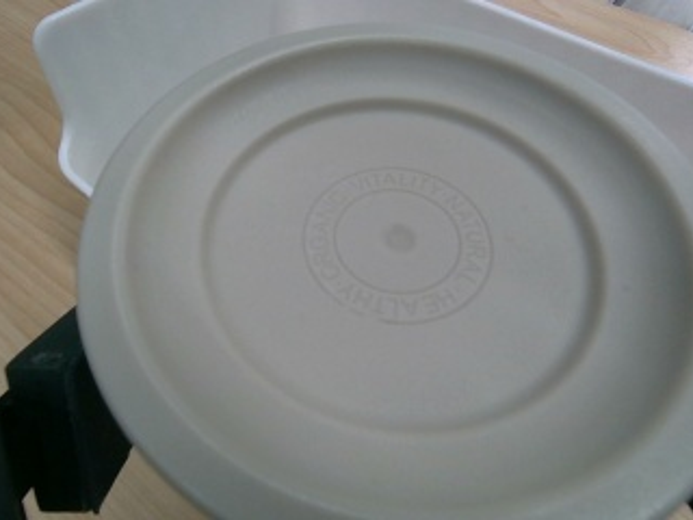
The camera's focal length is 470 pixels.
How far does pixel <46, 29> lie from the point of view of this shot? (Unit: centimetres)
16.2
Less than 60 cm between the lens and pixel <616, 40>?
Yes.
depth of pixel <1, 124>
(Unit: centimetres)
26.3
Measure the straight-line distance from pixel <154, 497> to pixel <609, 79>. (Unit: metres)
0.220
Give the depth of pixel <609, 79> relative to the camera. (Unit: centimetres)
17.3
